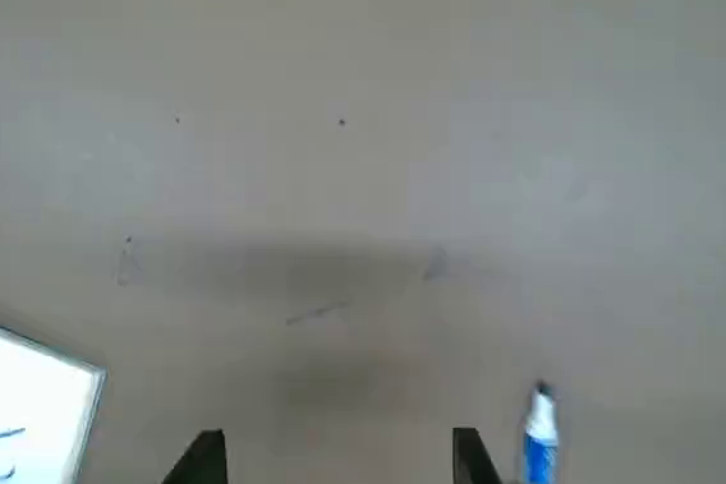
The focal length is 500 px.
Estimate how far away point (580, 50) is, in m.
0.27
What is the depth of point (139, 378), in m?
0.33
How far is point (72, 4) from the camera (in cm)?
31.6
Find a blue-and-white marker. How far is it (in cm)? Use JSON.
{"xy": [540, 431], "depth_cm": 29.3}
